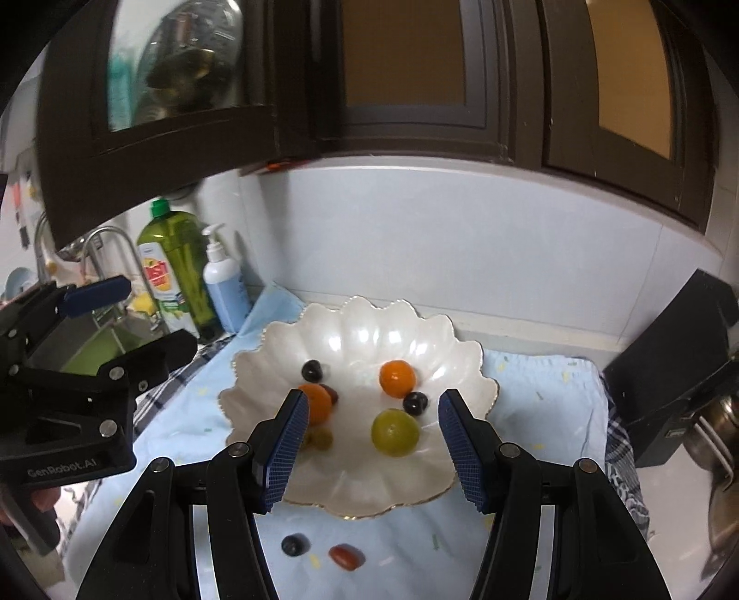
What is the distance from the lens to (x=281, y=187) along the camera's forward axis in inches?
13.45

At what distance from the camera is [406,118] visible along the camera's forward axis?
37.4cm

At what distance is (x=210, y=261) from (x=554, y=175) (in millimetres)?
509

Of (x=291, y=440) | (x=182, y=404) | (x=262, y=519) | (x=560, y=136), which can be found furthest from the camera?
(x=182, y=404)

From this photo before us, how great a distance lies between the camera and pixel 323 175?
32.0 centimetres

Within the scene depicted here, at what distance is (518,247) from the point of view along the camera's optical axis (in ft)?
1.003

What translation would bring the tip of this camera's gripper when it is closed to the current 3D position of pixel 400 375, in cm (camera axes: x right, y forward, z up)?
(2.8, 18.3, -2.7)

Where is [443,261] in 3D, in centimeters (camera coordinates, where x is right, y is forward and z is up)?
(8.8, 34.8, 7.0)

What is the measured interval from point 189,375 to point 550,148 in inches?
23.57

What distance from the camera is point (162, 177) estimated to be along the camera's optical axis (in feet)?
0.602

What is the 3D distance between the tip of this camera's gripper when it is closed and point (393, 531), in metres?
0.177

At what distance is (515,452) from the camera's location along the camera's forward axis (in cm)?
7.2

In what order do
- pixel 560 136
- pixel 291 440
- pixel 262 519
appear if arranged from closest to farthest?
pixel 291 440 → pixel 262 519 → pixel 560 136

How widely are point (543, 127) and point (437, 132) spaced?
17.1 cm

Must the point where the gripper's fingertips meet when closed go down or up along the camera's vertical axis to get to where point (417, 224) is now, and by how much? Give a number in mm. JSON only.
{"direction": "up", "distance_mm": 149}

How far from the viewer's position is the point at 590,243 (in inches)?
10.54

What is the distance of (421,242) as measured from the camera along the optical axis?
341 millimetres

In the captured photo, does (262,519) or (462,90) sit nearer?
(262,519)

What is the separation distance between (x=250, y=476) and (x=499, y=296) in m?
0.357

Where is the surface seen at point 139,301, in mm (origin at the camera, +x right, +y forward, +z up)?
(-587, 535, 41)

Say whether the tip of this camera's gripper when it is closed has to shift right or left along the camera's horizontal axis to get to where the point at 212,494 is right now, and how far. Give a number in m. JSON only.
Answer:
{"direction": "left", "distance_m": 0.043}

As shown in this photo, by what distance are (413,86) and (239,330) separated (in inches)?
19.39

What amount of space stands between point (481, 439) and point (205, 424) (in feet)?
1.117

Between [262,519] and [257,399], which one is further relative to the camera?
[257,399]

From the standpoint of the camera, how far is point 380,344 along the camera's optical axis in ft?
1.261

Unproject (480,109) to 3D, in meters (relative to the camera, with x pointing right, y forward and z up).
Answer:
(0.164, 0.329, 0.321)

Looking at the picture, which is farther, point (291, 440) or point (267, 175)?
point (267, 175)
